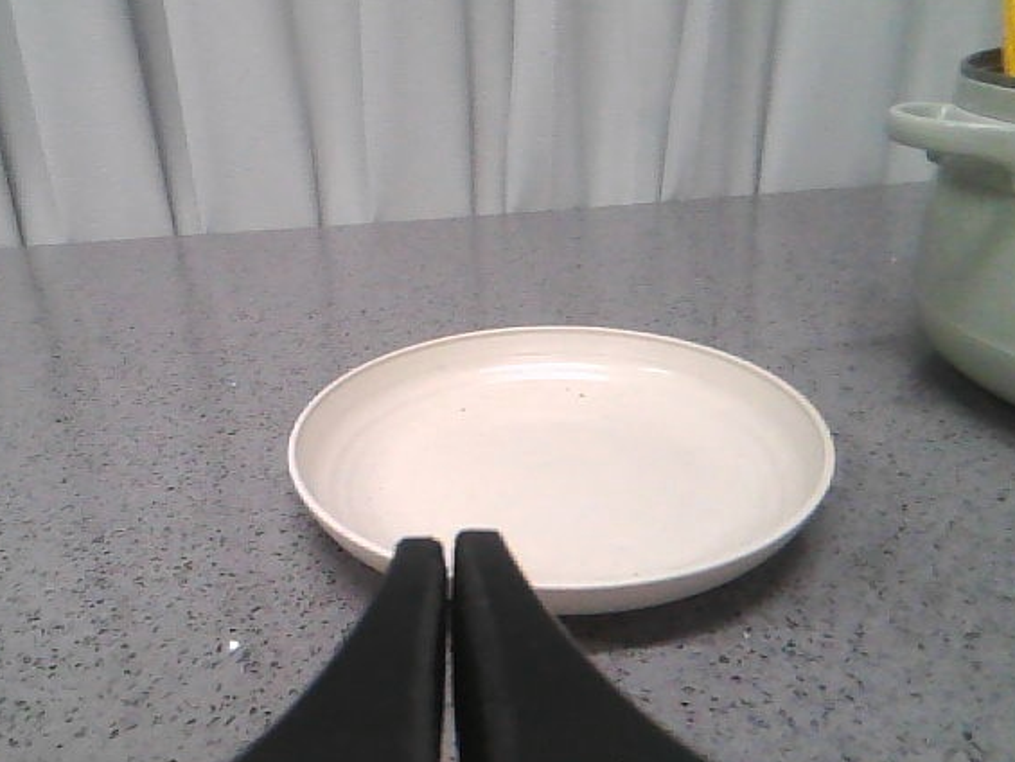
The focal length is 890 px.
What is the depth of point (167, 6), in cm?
66.1
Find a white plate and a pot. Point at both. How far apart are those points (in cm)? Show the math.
White plate: at (642, 466), depth ≈ 34.6 cm
Pot: at (978, 259), depth ≈ 35.2 cm
Gap in the image plane ≈ 15.6 cm
Depth gap = 35.2 - 34.6 = 0.6 cm
Total distance = sqrt(gap in the image plane^2 + depth gap^2) = sqrt(15.6^2 + 0.6^2) = 15.6 cm
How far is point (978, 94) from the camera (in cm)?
35.0
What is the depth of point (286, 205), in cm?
74.0
